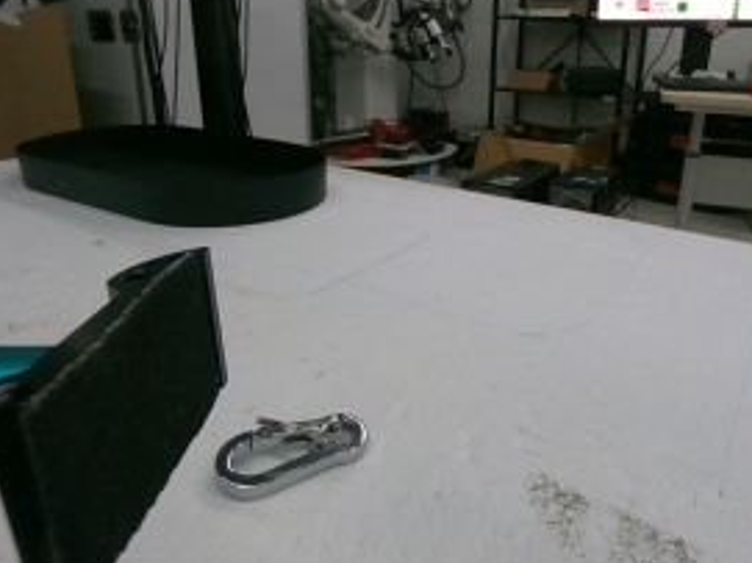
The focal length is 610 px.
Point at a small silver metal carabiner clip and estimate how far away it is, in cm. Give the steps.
Position in the image: (331, 434)
Edge pixels: (216, 476), (358, 419)
Apparent size = sqrt((358 - 216)^2 + (476 - 419)^2) = 153 px
Physical size: about 4.7 cm
Distance from the camera = focal length * physical size / apparent size = 610 * 4.7 / 153 = 18.7 cm
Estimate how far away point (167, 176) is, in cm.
54.0
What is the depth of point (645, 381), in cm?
24.5
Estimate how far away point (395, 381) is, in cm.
24.1
